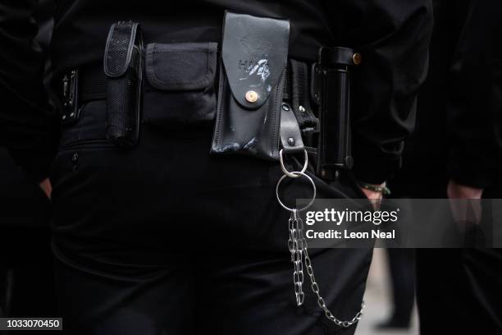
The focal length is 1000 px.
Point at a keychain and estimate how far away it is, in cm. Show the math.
Pixel: (303, 250)
Endpoints: (280, 151), (338, 325)
Span in pixels = sqrt((338 - 280)^2 + (325 - 151)^2) = 183 px
Physical span: about 22.5 cm
Distance = focal length * physical span / span in pixels = 1000 * 22.5 / 183 = 123.0 cm
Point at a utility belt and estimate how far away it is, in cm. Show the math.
Pixel: (244, 103)
Endpoints: (106, 52), (349, 148)
Span in pixels = sqrt((349 - 106)^2 + (148 - 52)^2) = 261 px
Physical span: about 32.0 cm
Distance = focal length * physical span / span in pixels = 1000 * 32.0 / 261 = 122.6 cm
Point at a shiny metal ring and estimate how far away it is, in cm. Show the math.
Pixel: (296, 176)
Endpoints: (276, 195), (315, 187)
Span in pixels = sqrt((315 - 276)^2 + (195 - 187)^2) = 40 px
Physical span: about 4.9 cm
Distance = focal length * physical span / span in pixels = 1000 * 4.9 / 40 = 122.5 cm
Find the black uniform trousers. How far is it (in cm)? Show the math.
Pixel: (186, 237)
Endpoints: (53, 190), (361, 296)
Span in pixels = sqrt((361 - 53)^2 + (296 - 190)^2) = 326 px
Physical span: about 40.1 cm
Distance = focal length * physical span / span in pixels = 1000 * 40.1 / 326 = 123.0 cm
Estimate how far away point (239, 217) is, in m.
1.21
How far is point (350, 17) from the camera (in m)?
1.29
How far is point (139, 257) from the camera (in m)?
1.24
